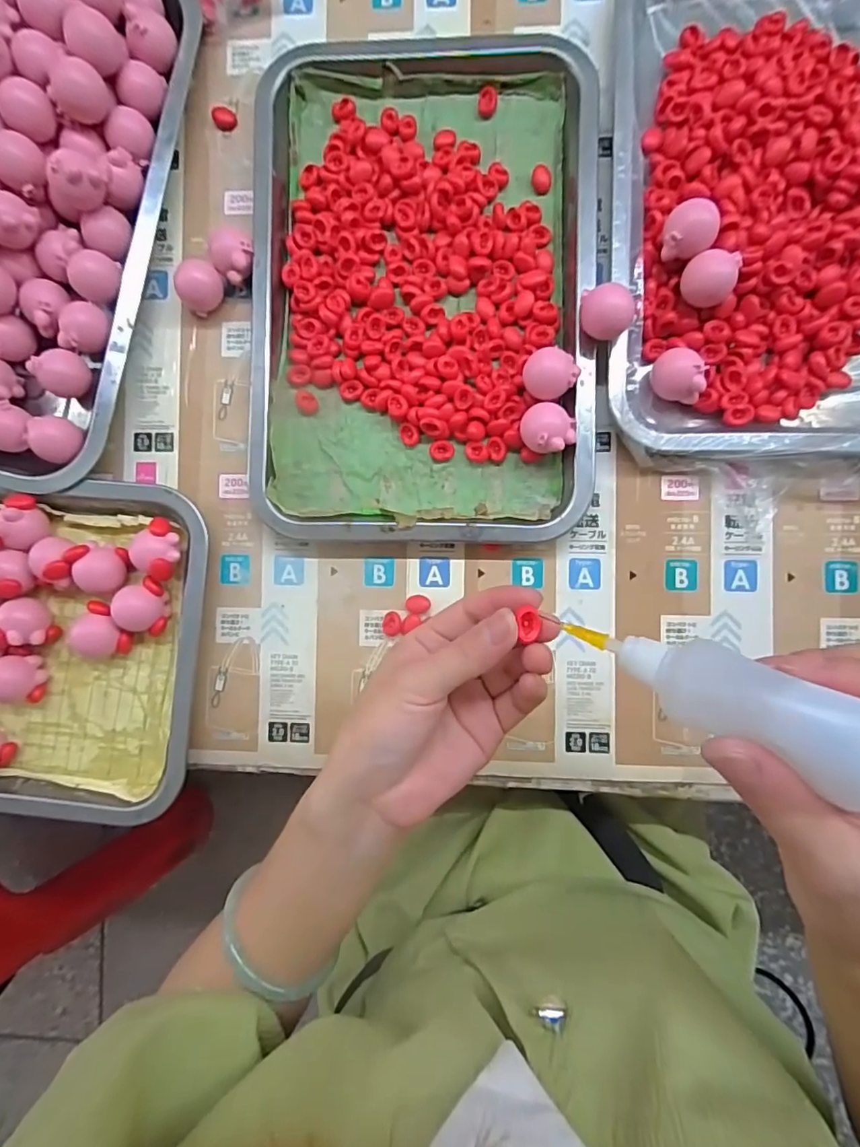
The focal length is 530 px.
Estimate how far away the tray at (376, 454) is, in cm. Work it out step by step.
Endpoints: (423, 40), (423, 543)
Actual size: about 31.2 cm
Size in pixels = 543 - 40 = 503 px
Distance = focal length * actual size / size in pixels = 530 * 31.2 / 503 = 32.9 cm
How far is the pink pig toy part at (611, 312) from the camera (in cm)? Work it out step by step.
Endpoints: (607, 282), (607, 342)
Actual size: about 3.5 cm
Size in pixels = 342 - 282 = 60 px
Distance = focal length * actual size / size in pixels = 530 * 3.5 / 60 = 30.9 cm
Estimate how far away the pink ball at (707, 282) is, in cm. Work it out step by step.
Endpoints: (680, 279), (738, 278)
Actual size: about 3.4 cm
Size in pixels = sqrt((738 - 680)^2 + (279 - 278)^2) = 58 px
Distance = focal length * actual size / size in pixels = 530 * 3.4 / 58 = 31.1 cm
